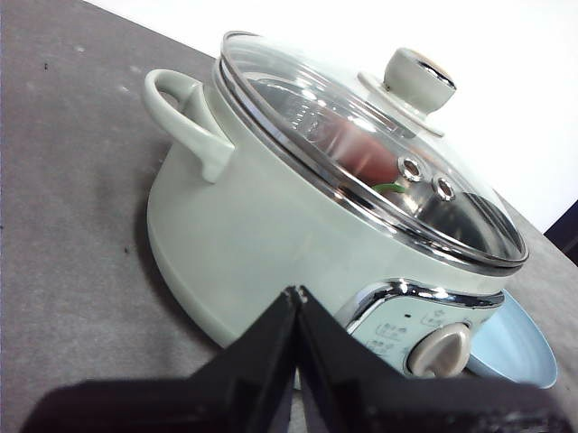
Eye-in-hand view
Q1. Is point (51,133) nearer the camera than point (38,271), or is it the reverse?
(A) point (51,133)
(B) point (38,271)
A1. (B) point (38,271)

Q2. please estimate depth for point (527,32)
(A) 11 inches
(B) 20 inches
(C) 35 inches
A2. (C) 35 inches

Q3. Find the depth of point (219,326).
(A) 6 inches
(B) 9 inches
A3. (B) 9 inches

Q4. What's the depth of point (307,355) in this frame?
(A) 2 inches
(B) 4 inches
(C) 1 inch
A4. (B) 4 inches

Q5. Quick one: depth of point (108,309)?
(A) 9 inches
(B) 20 inches
(C) 4 inches
A5. (A) 9 inches

